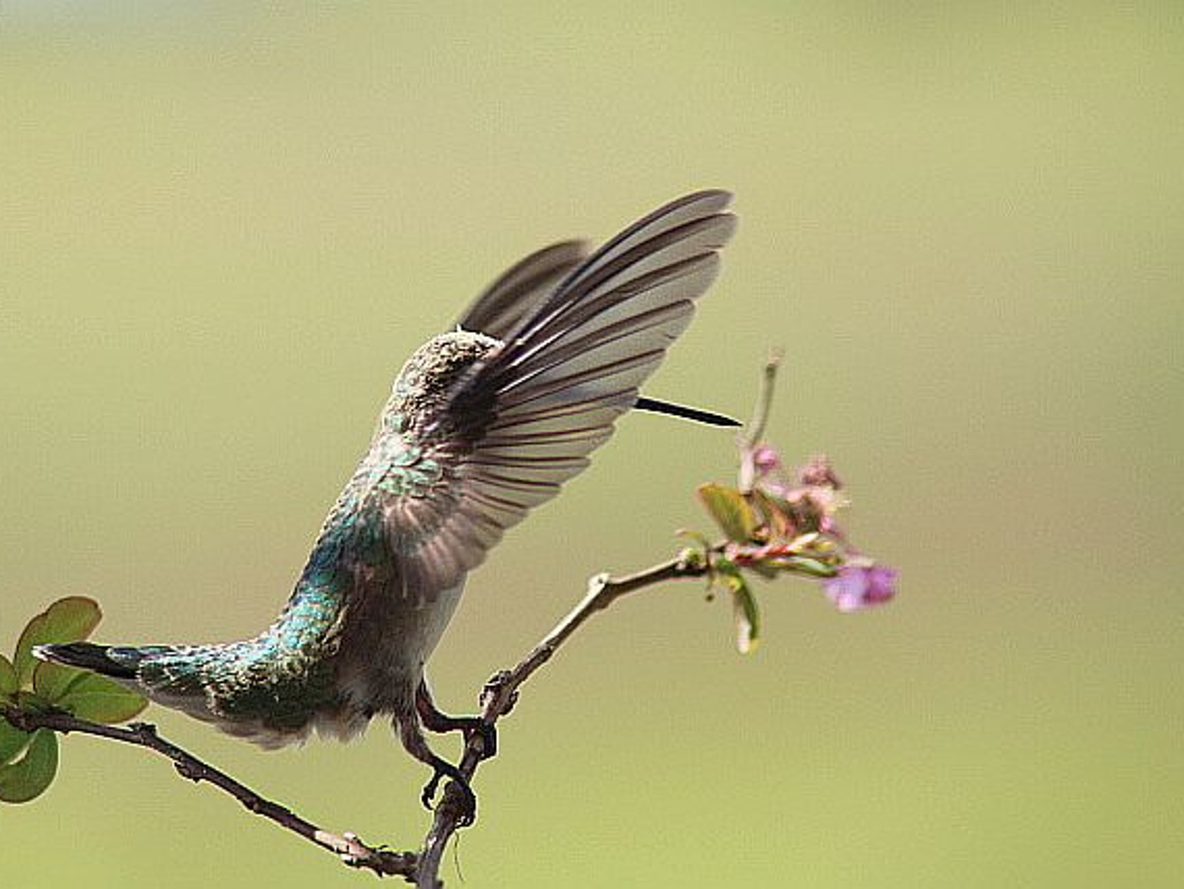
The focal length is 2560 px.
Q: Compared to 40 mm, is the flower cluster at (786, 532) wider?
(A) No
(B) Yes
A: (A)
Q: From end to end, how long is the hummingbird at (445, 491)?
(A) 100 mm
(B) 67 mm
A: (A)
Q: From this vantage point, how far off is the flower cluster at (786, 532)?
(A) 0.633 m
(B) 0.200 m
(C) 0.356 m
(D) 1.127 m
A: (C)
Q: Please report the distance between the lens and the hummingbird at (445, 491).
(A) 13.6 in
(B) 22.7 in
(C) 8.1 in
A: (A)
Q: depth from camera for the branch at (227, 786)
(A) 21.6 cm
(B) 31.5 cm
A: (B)
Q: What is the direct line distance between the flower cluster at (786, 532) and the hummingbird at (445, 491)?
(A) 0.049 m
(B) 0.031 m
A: (A)
